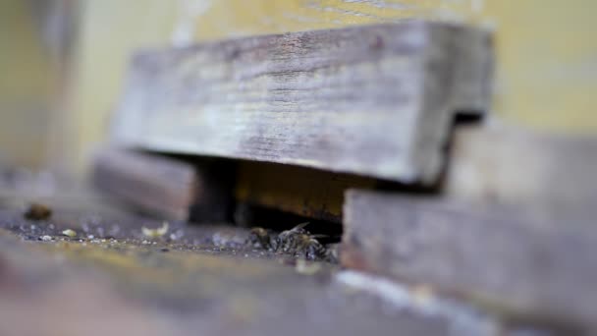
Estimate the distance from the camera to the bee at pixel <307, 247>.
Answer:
0.326 m
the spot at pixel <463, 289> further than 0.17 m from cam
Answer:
yes
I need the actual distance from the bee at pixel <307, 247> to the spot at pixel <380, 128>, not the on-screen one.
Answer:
0.069 m
